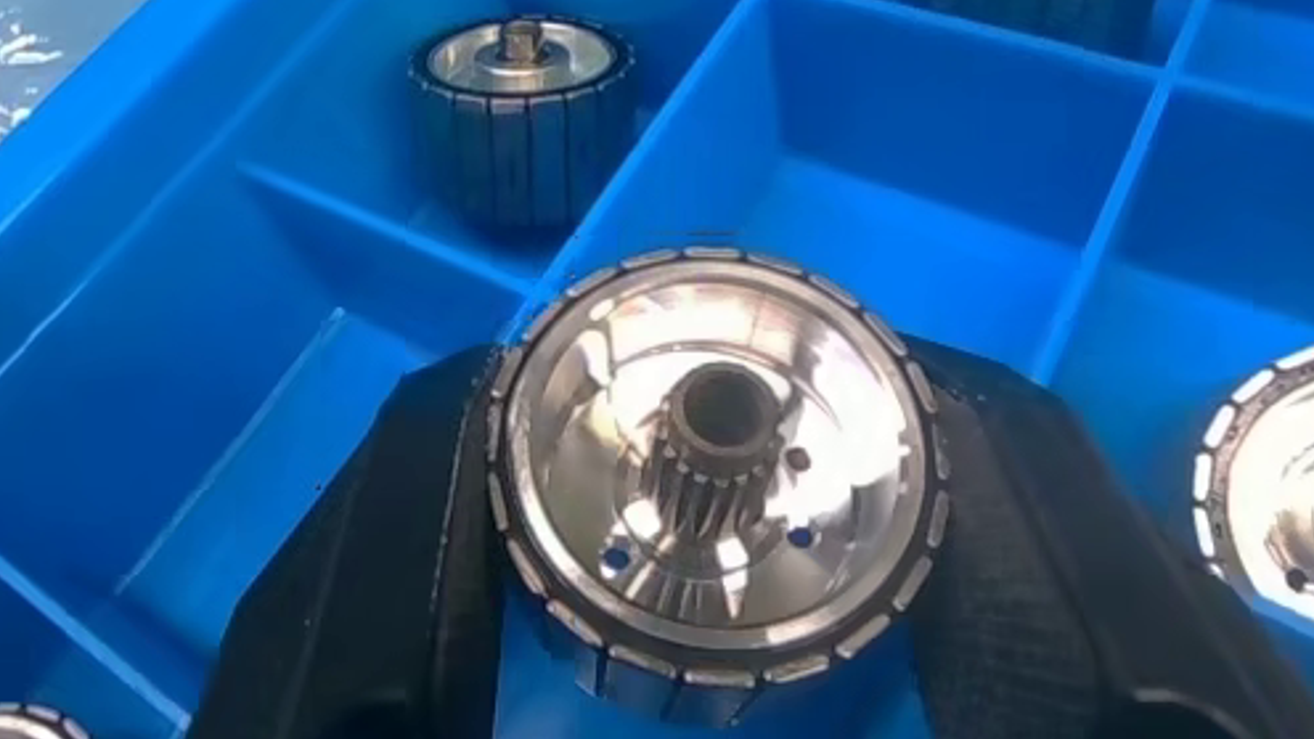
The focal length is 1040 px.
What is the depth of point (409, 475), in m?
0.073
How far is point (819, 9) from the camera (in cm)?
13.9
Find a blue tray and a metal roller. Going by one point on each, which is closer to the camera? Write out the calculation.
Blue tray: pixel (19, 470), depth ≈ 11.5 cm
Metal roller: pixel (719, 496), depth ≈ 7.9 cm
Comparison: 7.9 < 11.5
Closer: metal roller
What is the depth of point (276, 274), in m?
0.142
